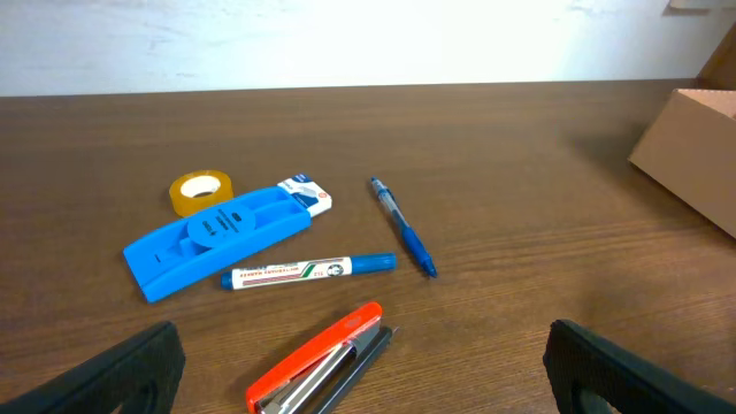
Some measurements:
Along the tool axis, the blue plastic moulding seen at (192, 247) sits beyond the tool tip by 18 cm.
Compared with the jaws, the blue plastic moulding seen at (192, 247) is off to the left.
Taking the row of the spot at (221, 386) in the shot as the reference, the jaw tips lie above it.
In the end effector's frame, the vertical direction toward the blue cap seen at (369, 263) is down.
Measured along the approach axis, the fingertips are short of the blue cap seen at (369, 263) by 19 cm.
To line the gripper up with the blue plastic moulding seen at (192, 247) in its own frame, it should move 14 cm left and 8 cm down.
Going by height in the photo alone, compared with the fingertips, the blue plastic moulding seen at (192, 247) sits higher.
